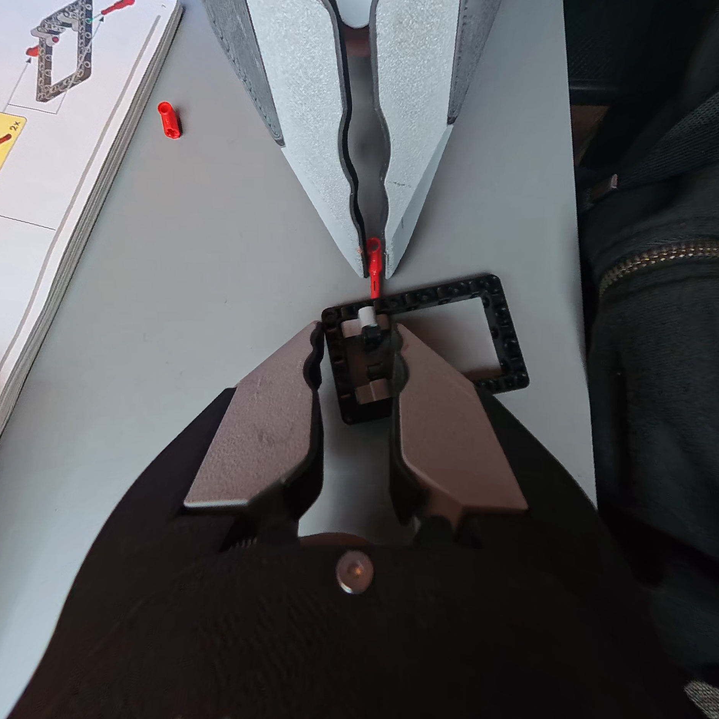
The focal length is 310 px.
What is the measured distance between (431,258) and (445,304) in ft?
0.085

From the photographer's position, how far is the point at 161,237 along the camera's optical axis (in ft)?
0.528

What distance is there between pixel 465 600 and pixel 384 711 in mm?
17

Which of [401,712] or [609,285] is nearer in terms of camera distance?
[401,712]

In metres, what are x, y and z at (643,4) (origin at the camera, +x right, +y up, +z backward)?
(0.206, 0.258, -0.221)

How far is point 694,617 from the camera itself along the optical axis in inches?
4.63

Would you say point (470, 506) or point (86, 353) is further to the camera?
point (86, 353)

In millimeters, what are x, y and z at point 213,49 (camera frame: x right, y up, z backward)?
(-86, 182, -178)

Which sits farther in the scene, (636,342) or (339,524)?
(339,524)

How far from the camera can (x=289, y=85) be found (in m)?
0.103

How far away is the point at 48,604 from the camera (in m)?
0.135

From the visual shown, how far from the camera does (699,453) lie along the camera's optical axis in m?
0.109

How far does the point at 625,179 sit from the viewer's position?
0.150 meters

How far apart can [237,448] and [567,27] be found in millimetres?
347

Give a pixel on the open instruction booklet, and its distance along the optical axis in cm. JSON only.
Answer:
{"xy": [50, 107], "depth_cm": 16.6}

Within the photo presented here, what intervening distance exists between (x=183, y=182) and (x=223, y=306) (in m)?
0.075

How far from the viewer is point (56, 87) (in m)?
0.168

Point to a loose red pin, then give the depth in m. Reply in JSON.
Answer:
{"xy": [169, 119], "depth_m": 0.164}

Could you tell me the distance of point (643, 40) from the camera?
0.218m
